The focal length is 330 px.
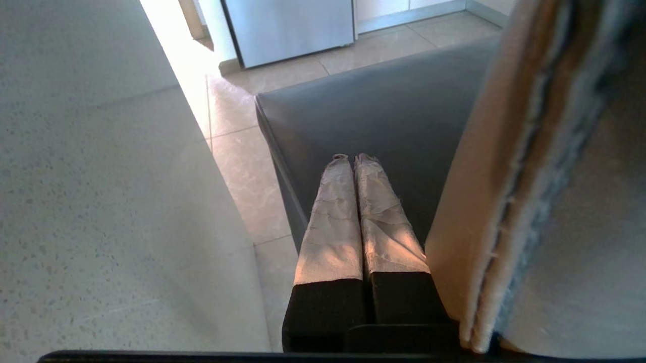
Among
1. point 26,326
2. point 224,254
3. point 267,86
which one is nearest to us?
point 26,326

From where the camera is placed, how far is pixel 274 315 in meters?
0.867

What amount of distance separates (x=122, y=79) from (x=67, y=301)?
26.2 cm

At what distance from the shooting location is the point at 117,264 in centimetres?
24.6

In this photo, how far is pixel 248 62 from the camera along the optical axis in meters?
1.813

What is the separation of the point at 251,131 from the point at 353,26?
36.01 inches

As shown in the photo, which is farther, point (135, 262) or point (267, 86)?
point (267, 86)

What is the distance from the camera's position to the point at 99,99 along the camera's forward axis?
0.290m

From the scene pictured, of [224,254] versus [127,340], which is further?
[224,254]

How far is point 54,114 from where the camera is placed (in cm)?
21.9

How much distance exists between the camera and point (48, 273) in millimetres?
174

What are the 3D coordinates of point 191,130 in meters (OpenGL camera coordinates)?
(-0.257, 0.106, -0.641)

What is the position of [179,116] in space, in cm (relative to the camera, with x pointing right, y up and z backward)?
(-25.2, 12.1, -57.8)

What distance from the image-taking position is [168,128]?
1.608 ft

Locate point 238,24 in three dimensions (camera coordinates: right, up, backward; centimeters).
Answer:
(-42.5, 81.0, -165.4)

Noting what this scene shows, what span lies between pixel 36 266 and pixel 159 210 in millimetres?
193

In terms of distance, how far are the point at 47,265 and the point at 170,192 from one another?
24.4cm

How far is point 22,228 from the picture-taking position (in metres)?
0.167

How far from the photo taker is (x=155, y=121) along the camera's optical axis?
433 mm

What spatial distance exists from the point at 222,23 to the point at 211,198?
51.89 inches

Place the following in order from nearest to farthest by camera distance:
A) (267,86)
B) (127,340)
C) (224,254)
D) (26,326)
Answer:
(26,326) < (127,340) < (224,254) < (267,86)

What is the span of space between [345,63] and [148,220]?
172.0 centimetres

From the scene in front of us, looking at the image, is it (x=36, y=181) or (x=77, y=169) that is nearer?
(x=36, y=181)
